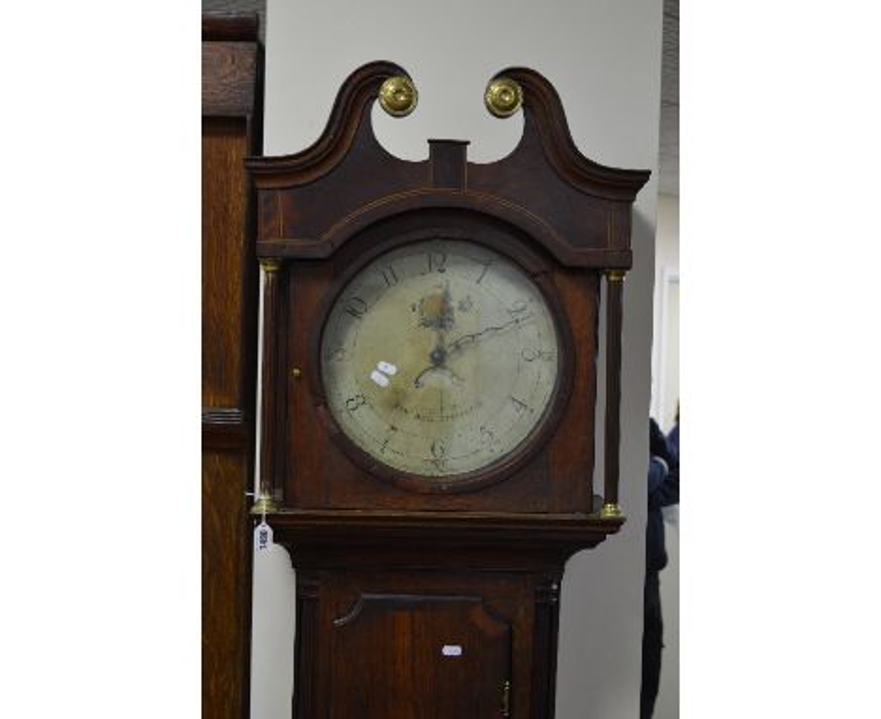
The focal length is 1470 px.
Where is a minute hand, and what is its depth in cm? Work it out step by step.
Position in the image: (479, 335)
Edge pixels: (447, 349), (522, 320)
Span in the image = √((522 − 447)² + (349 − 320)²) = 80 px
Physical span ≈ 10.7 cm
Distance = focal length × physical span ÷ span in the image = 1470 × 10.7 ÷ 80 = 196.6 cm
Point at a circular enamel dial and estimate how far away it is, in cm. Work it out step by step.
Position in the image: (439, 358)
Edge pixels: (339, 424), (541, 292)
Span in the image = √((541 − 339)² + (424 − 292)²) = 241 px
Physical span ≈ 32.2 cm
Distance = focal length × physical span ÷ span in the image = 1470 × 32.2 ÷ 241 = 196.4 cm
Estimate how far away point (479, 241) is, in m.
1.949
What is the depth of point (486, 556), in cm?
200.1
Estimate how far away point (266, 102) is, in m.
2.275
